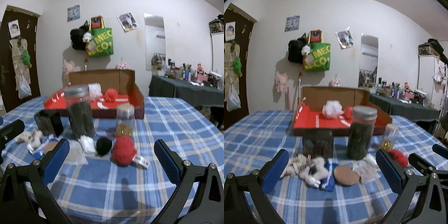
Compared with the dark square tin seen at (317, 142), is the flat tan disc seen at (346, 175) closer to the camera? Yes
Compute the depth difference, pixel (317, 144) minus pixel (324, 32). Estimated -95.6 centimetres.
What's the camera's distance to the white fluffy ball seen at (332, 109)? About 46.5 centimetres.
